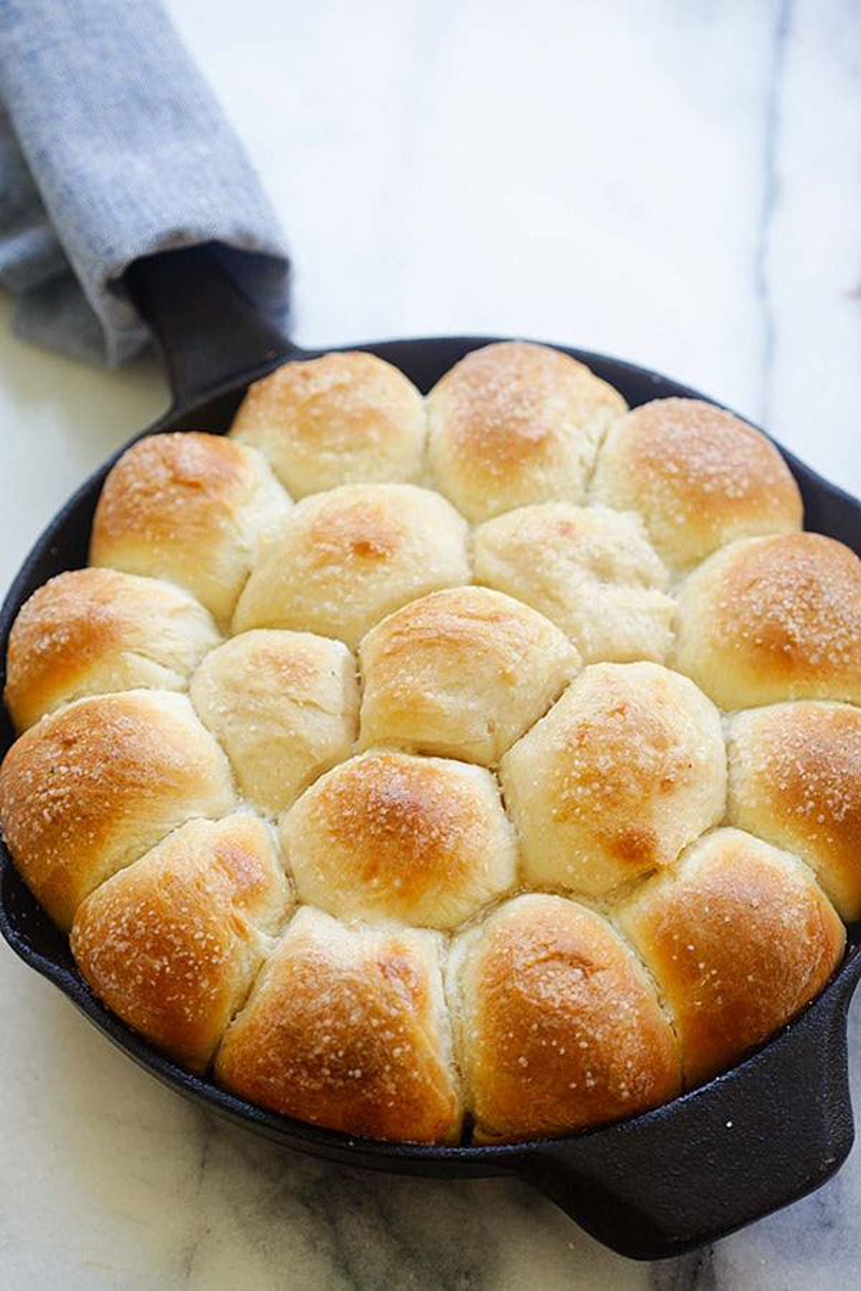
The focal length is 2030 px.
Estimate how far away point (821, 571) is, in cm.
61.5
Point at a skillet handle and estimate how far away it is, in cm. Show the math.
Pixel: (203, 320)
Endpoints: (149, 256), (251, 377)
Span in the image = √((251 − 149)² + (377 − 256)²) = 158 px
Real span ≈ 5.6 cm
Depth = focal length × real span ÷ span in the image = 2030 × 5.6 ÷ 158 = 71.9 cm
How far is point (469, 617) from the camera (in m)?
0.591
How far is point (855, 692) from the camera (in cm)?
60.2
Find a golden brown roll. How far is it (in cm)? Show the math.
Pixel: (732, 944)
Endpoints: (706, 1079), (749, 835)
Span in the image = √((749 − 706)² + (1079 − 835)²) = 248 px
Real span ≈ 6.8 cm
Depth = focal length × real span ÷ span in the image = 2030 × 6.8 ÷ 248 = 55.7 cm
